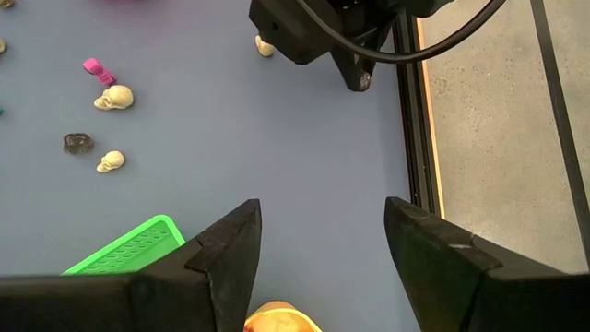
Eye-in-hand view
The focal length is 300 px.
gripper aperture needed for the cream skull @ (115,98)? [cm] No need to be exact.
2 centimetres
